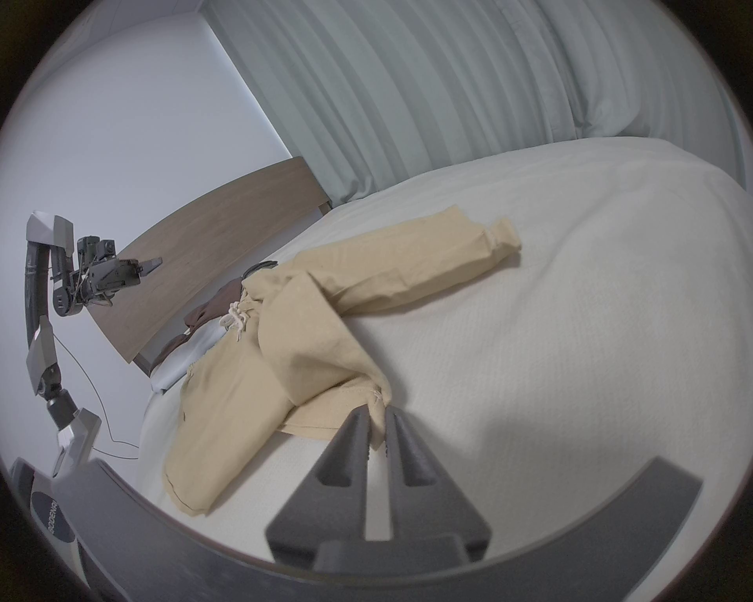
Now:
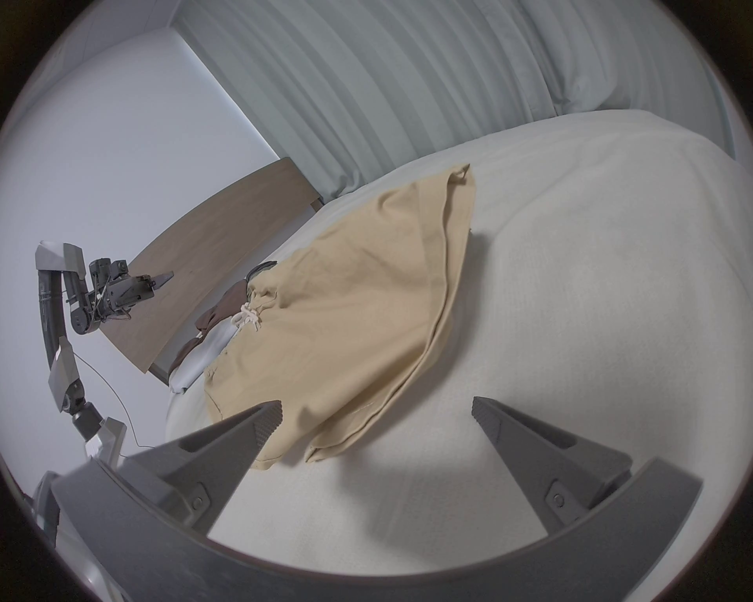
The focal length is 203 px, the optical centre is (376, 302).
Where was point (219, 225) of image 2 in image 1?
[222, 218]
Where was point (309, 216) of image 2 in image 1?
[315, 219]
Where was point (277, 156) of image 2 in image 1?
[289, 154]
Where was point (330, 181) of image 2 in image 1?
[341, 185]
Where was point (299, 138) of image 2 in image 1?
[313, 138]
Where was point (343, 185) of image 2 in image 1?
[354, 191]
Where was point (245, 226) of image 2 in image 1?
[249, 221]
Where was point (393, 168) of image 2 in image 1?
[406, 177]
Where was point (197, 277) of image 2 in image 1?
[194, 269]
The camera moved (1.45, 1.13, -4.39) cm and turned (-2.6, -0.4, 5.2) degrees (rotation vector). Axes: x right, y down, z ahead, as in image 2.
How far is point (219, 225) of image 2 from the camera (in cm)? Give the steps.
Same point in image 1: (222, 218)
Lens distortion: too large to triangulate
Depth by eye ≈ 87.6 cm
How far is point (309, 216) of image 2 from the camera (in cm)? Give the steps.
Same point in image 1: (315, 219)
Lens distortion: small
Without the rotation = (315, 219) rotated by (2.6, 0.4, -5.2) degrees = (308, 214)
Parallax in y = 214 − 216 = -2 px, too small to triangulate
Depth by eye ≈ 131.2 cm
